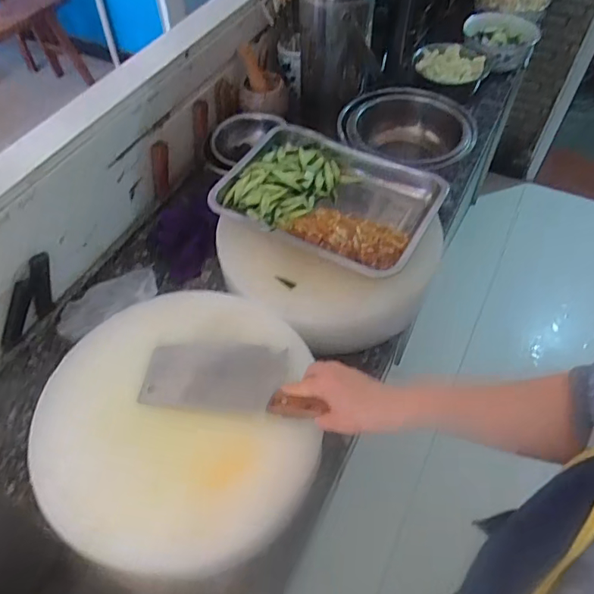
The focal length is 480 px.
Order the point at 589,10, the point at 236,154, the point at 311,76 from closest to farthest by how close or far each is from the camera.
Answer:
the point at 236,154 → the point at 311,76 → the point at 589,10

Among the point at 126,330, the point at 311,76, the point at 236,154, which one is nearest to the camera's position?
the point at 126,330

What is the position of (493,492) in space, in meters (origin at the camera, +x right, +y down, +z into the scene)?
(0.508, 0.506, 1.244)

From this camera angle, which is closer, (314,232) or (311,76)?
(314,232)

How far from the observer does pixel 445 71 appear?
1.157 meters

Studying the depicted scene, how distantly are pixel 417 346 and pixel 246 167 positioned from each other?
1542 mm

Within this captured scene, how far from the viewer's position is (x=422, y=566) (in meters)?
1.216

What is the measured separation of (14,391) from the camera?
0.741 m

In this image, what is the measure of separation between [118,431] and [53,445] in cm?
7.6

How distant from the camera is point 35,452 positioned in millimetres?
583

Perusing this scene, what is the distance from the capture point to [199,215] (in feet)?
2.930

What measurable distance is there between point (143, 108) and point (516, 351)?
1927mm

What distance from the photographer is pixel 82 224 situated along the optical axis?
2.777 feet

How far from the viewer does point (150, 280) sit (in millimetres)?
762

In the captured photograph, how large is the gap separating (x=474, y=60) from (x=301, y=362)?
0.966 metres

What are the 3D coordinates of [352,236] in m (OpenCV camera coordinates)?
(0.086, -0.093, 0.742)

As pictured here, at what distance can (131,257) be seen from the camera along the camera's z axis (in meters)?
0.928

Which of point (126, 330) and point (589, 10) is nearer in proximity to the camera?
point (126, 330)

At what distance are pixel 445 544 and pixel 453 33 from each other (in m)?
1.538

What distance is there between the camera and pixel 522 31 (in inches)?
49.75

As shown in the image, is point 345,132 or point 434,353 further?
point 434,353

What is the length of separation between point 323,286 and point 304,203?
0.573ft

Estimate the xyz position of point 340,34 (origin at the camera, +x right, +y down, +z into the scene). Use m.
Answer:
(0.091, -0.548, 1.006)
